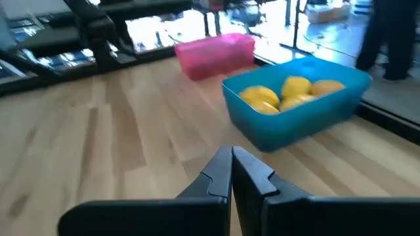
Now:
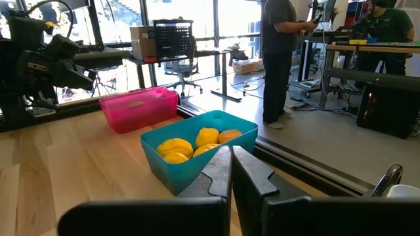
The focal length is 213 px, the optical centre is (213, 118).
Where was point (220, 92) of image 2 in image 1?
[290, 44]
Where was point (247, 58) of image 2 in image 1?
[325, 3]
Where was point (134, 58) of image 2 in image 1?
[199, 6]
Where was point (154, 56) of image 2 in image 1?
[221, 2]
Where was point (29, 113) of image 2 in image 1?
[114, 58]
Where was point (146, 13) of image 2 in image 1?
out of view
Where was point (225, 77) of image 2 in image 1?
[297, 26]
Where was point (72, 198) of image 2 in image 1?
[156, 139]
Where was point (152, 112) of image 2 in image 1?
[228, 58]
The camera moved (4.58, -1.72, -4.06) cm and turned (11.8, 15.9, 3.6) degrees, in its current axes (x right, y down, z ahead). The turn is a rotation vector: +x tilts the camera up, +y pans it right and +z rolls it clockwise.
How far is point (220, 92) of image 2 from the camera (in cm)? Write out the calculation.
Same point in image 1: (290, 44)
Lens distortion: small
Without the rotation = (290, 44) rotated by (-11.8, -15.9, -3.6) degrees = (223, 91)
Shift in x = 223 - 220 = 3 px, too small to triangulate
Depth ≈ 399.2 cm
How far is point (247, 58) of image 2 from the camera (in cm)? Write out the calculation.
Same point in image 1: (325, 3)
Lens distortion: small
Without the rotation = (325, 3) rotated by (-11.8, -15.9, -3.6) degrees = (247, 58)
Shift in x = 247 - 247 = 0 px, too small to triangulate
Depth ≈ 521.2 cm
